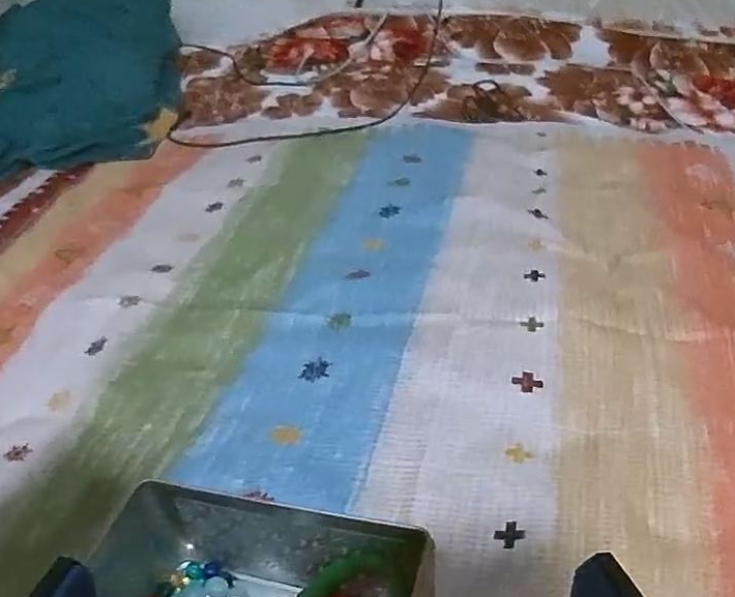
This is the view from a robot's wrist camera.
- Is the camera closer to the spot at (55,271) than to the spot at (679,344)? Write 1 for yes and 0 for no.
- 0
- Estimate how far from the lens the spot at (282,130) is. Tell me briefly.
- Its depth is about 0.836m.
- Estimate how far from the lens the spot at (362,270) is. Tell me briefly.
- 0.529m from the camera.
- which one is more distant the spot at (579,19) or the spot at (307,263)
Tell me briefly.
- The spot at (579,19) lies farther out.
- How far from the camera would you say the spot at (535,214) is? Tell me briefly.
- Estimated at 0.578m.
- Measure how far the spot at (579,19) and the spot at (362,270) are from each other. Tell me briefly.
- About 0.689m apart.
